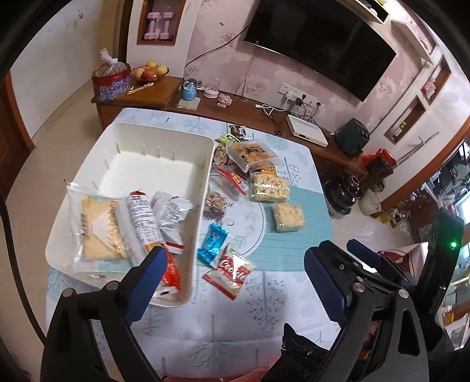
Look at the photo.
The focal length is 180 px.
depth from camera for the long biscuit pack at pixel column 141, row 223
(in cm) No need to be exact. Approximately 26 cm
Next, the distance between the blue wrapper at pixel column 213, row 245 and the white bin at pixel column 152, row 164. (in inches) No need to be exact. Approximately 10 in
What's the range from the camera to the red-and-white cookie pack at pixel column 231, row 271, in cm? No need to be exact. Approximately 32 cm
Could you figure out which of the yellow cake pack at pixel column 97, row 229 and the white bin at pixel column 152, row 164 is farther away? The white bin
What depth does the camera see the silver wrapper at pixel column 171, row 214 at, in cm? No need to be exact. Approximately 31 cm
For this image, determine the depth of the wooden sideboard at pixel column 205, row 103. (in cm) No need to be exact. Approximately 111 cm
